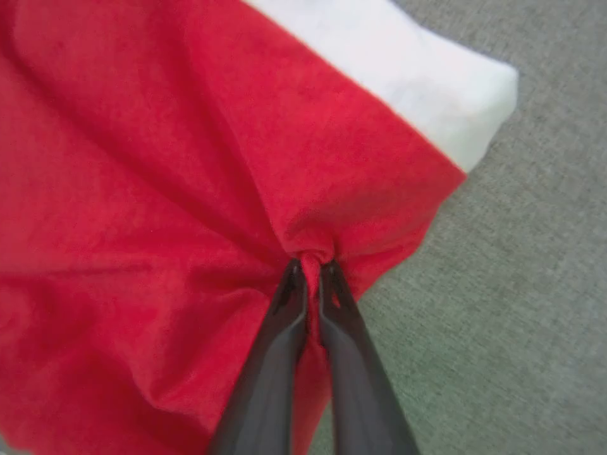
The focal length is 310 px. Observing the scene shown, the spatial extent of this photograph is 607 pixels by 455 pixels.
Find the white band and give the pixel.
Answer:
(409,88)

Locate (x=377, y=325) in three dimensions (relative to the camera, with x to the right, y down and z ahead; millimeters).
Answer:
(25, 33, 104)

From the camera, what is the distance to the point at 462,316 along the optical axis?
0.103 metres

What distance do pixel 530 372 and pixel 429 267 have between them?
5.2 centimetres

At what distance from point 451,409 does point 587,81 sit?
12.8 cm

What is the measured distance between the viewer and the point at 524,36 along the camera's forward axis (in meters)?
0.106

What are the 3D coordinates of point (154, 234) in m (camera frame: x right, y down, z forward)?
(-0.047, 0.002, 0.099)

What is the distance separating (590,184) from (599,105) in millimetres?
30

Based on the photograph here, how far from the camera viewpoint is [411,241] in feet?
0.328

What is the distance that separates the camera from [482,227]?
10.3cm

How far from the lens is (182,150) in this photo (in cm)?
9.9

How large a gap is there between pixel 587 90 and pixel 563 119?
0.64 inches

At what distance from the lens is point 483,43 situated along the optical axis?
0.105 metres

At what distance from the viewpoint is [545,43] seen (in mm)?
107

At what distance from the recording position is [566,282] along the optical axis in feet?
0.340
